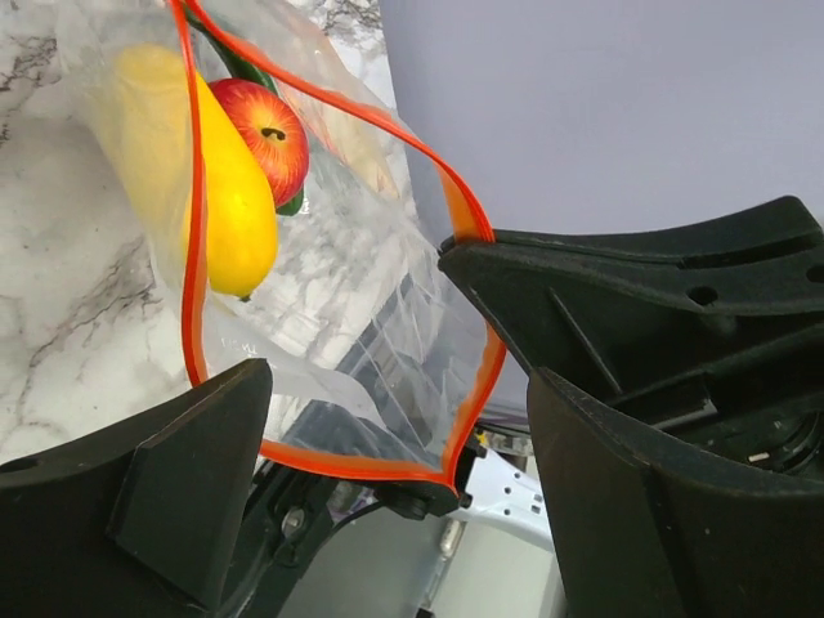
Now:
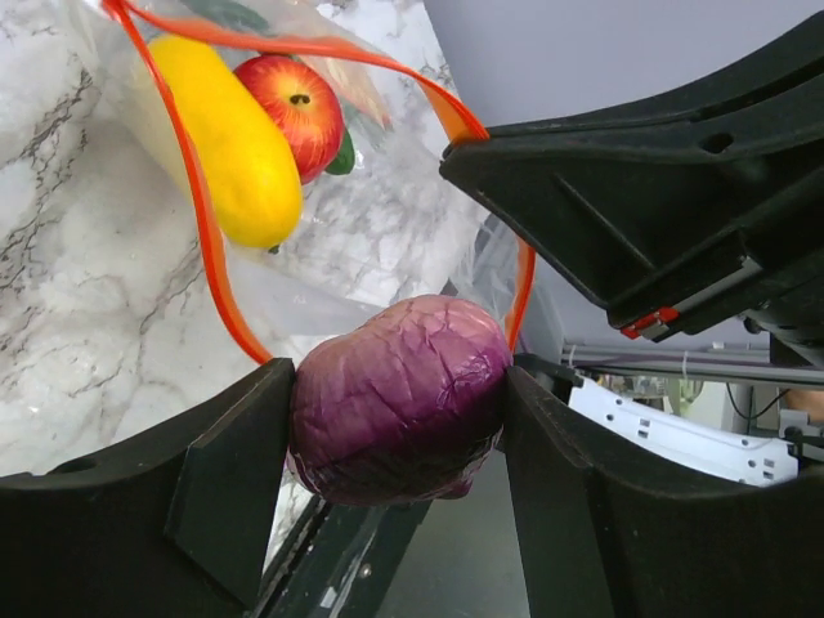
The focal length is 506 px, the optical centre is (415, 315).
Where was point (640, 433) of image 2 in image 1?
[532, 507]
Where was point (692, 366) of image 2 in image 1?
hidden
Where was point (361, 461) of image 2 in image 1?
moved
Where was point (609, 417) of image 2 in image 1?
[507, 490]
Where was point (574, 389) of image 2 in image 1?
[477, 459]
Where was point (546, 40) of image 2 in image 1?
[495, 120]
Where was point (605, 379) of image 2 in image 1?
[491, 436]
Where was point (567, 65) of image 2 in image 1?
[509, 147]
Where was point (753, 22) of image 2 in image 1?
[669, 155]
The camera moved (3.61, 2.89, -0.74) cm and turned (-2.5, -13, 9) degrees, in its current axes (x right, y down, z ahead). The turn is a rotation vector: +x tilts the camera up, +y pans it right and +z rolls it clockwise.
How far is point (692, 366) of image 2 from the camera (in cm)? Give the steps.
In image 1: hidden, so can't triangulate
Estimated depth ≈ 71.6 cm
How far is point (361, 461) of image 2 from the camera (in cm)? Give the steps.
In image 1: it moved, so can't triangulate
Estimated depth ≈ 12.4 cm
